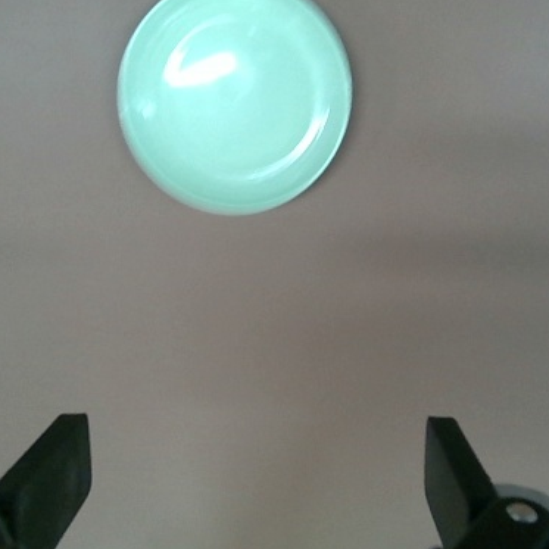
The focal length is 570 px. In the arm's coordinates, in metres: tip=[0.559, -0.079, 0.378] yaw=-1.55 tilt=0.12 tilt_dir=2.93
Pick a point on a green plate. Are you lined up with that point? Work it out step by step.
Green plate: at (234, 72)
Going straight down, the gripper lands at: (293, 214)
Gap right in the picture: about -0.049 m
Gap up in the picture: about 0.129 m
Picture right, in the arm's axes = (cos(yaw), sin(yaw)) = (cos(-1.55), sin(-1.55)) = (0.021, -1.000)
Picture up, in the arm's axes = (-sin(yaw), cos(yaw)) = (1.000, 0.021)
Move = gap right * picture right + gap up * picture up = -0.049 * (0.021, -1.000) + 0.129 * (1.000, 0.021) = (0.128, 0.052) m
Target = tip + move = (0.559, -0.079) + (0.128, 0.052) = (0.687, -0.027) m
Length of the move = sqrt(0.128^2 + 0.052^2) = 0.138 m
Lined up (within 0.02 m)? 0.138 >= 0.02, so no
